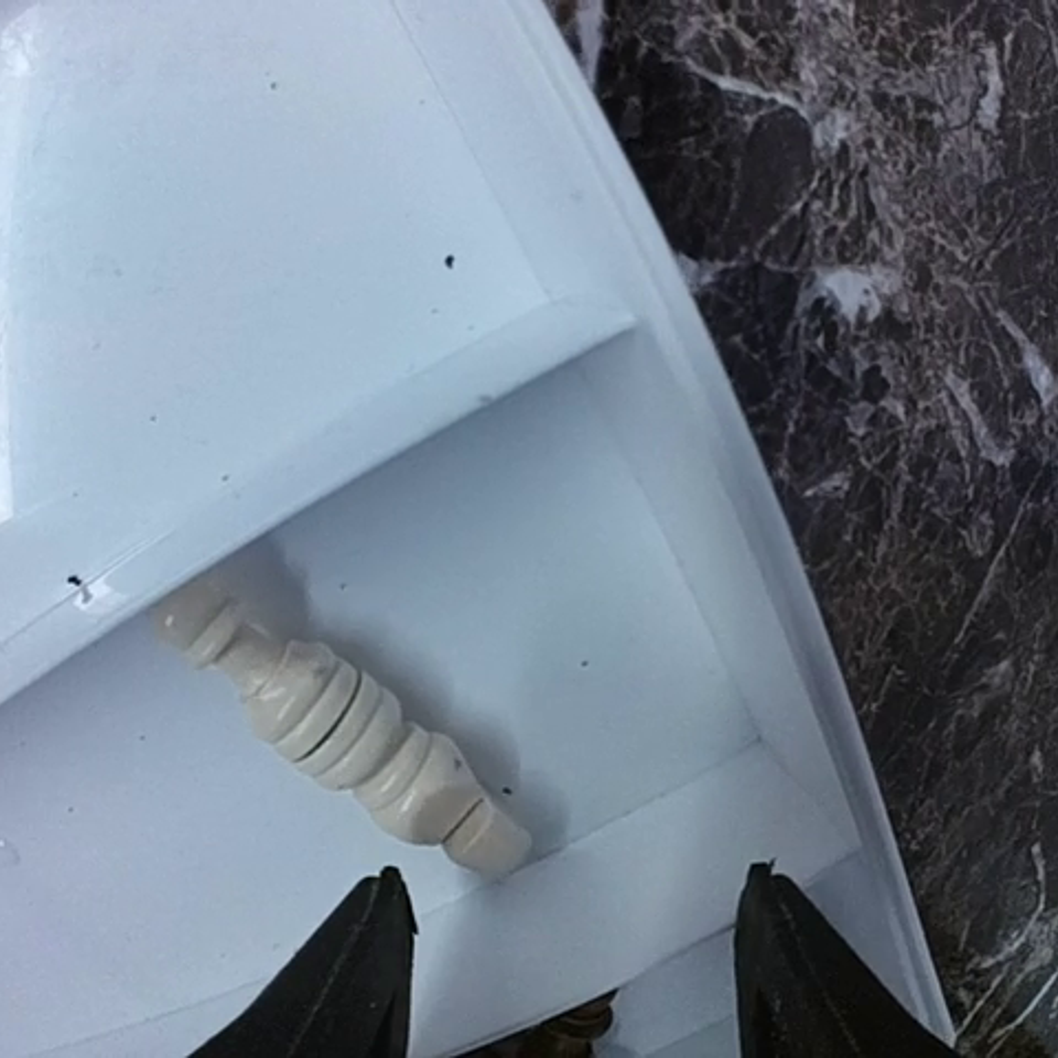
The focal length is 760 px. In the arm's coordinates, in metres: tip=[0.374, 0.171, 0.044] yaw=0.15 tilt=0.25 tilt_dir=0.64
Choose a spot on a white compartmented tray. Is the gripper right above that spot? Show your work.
White compartmented tray: at (234, 263)
Going straight down, the gripper lands at: (539, 805)
Gap right in the picture ~ -0.037 m
Gap up in the picture ~ 0.084 m
Picture right, in the arm's axes = (cos(yaw), sin(yaw)) = (cos(0.15), sin(0.15)) = (0.989, 0.149)
Picture up, in the arm's axes = (-sin(yaw), cos(yaw)) = (-0.149, 0.989)
Move = gap right * picture right + gap up * picture up = -0.037 * (0.989, 0.149) + 0.084 * (-0.149, 0.989) = (-0.049, 0.078) m
Goal = tip + move = (0.374, 0.171) + (-0.049, 0.078) = (0.325, 0.249) m
Length of the move = sqrt((-0.049)**2 + 0.078**2) = 0.092 m
Lined up (within 0.02 m)? 0.092 >= 0.02, so no
